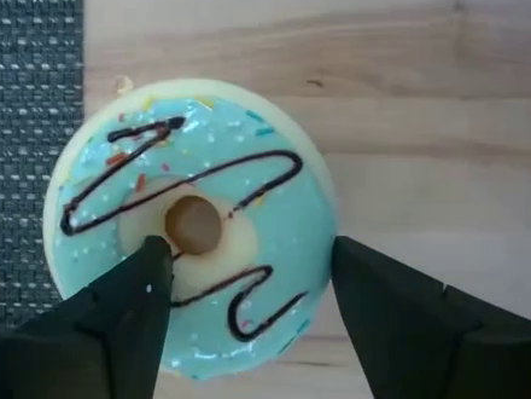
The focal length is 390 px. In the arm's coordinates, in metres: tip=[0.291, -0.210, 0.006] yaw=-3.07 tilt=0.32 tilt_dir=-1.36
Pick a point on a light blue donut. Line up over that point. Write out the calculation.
Light blue donut: at (188, 225)
Going straight down, the gripper lands at: (252, 250)
Error right in the image ≈ -0.018 m
Error up in the image ≈ 0.007 m
Image right, in the arm's axes = (cos(yaw), sin(yaw)) = (cos(-3.07), sin(-3.07)) = (-0.997, -0.072)
Image up, in the arm's axes = (-sin(yaw), cos(yaw)) = (0.072, -0.997)
Move = error right × image right + error up × image up = -0.018 × (-0.997, -0.072) + 0.007 × (0.072, -0.997) = (0.018, -0.006) m
New position = tip + move = (0.291, -0.210) + (0.018, -0.006) = (0.309, -0.216) m
Length of the move = √(0.018² + (-0.006)²) = 0.019 m
Lined up to begin with (within 0.02 m)? 0.019 < 0.02, so yes
